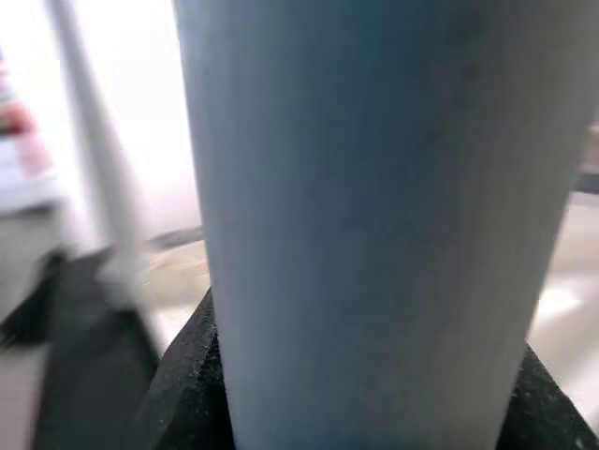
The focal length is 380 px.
1. Distance from camera to the spot at [369, 214]: does it exceed 0.03 m? (yes/no)
yes
2. Would the spot at [80, 149] be farther from the viewpoint than the spot at [356, 337]? (yes/no)
yes
3. From where this photo was taken, how far away is the spot at [368, 43]?
0.037 m
4. I want to know how far the spot at [550, 403] is from the camera.
0.063 m
5. In this picture, how far from the camera is the spot at [546, 189]?
0.045 m
